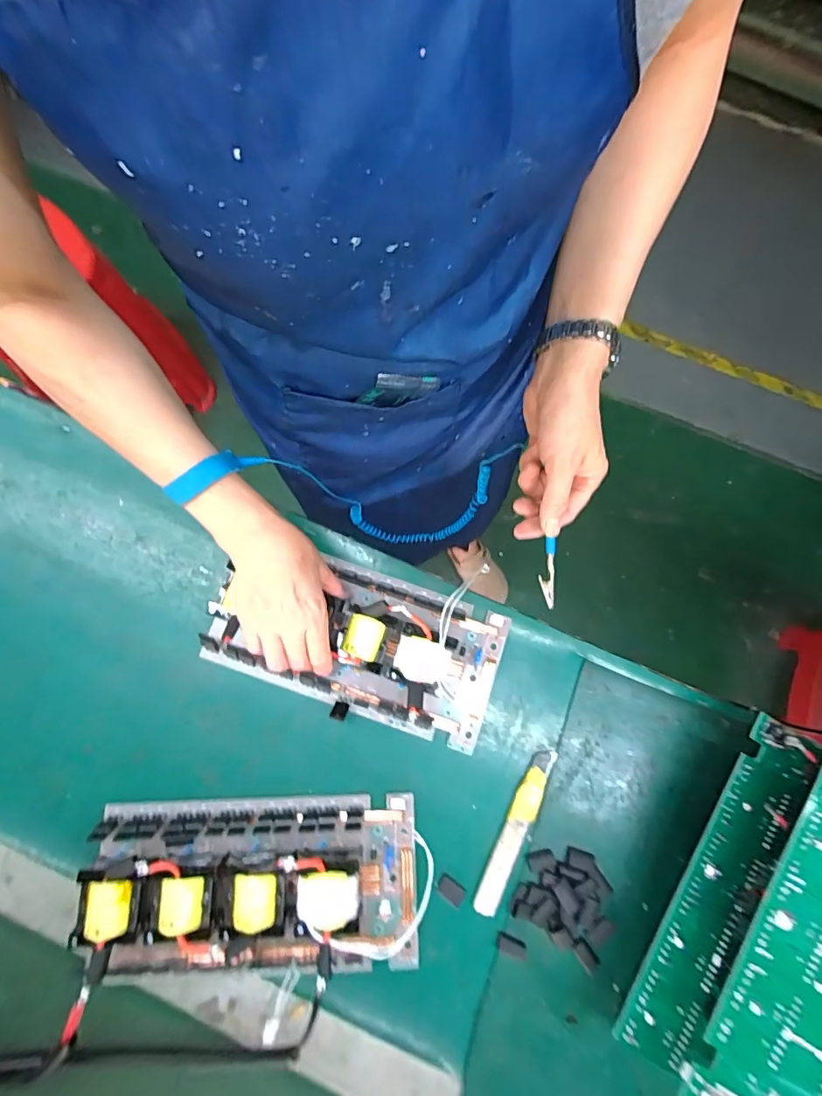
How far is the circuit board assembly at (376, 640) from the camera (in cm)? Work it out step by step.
Edges: (208, 602), (491, 689)
Real size ~ 28.9 cm
Size in the image = sqrt((491 - 208)**2 + (689 - 602)**2) = 296 px
Focal length ~ 490 px
Depth = focal length * real size / size in the image = 490 * 28.9 / 296 = 47.8 cm
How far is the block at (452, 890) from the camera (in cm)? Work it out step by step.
Edges: (438, 879), (463, 900)
Real size ~ 2.9 cm
Size in the image = sqrt((463 - 438)**2 + (900 - 879)**2) = 33 px
Depth = focal length * real size / size in the image = 490 * 2.9 / 33 = 43.1 cm
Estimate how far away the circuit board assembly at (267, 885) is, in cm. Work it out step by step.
Edges: (78, 885), (416, 880)
Real size ~ 29.2 cm
Size in the image = sqrt((416 - 78)**2 + (885 - 880)**2) = 338 px
Depth = focal length * real size / size in the image = 490 * 29.2 / 338 = 42.3 cm
